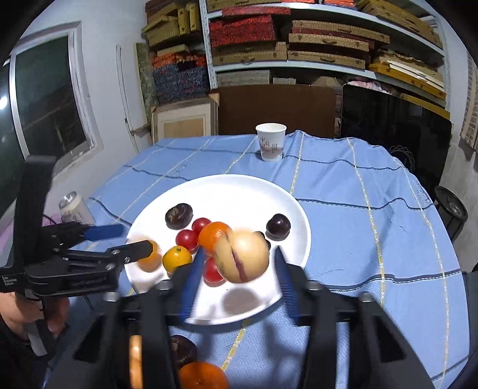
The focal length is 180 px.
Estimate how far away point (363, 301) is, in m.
0.060
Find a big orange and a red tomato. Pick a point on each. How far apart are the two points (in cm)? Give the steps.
Big orange: at (214, 230), depth ≈ 21.8 cm
Red tomato: at (201, 222), depth ≈ 24.9 cm
Difference across the image ≈ 2.3 cm
Depth difference = 24.9 - 21.8 = 3.1 cm
Straight-line distance = sqrt(difference across the image^2 + depth difference^2) = sqrt(2.3^2 + 3.1^2) = 3.9 cm
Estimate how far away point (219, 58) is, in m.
0.997
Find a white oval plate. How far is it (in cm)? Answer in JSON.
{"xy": [243, 201], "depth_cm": 31.0}
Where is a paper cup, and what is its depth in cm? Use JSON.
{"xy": [271, 134], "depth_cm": 38.9}
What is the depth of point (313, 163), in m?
0.420
